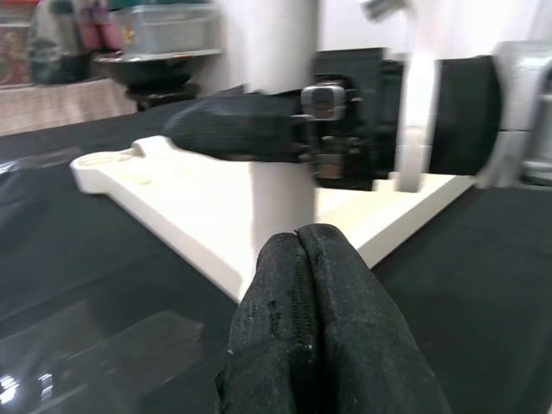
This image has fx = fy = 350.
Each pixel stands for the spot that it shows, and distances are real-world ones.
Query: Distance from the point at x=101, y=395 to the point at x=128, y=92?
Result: 99.4 cm.
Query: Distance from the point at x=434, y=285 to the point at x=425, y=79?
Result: 20.0 cm.
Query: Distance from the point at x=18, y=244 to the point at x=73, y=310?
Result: 12.6 cm.
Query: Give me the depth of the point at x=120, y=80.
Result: 100.1 cm.
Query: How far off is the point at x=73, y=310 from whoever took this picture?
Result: 25.6 cm.
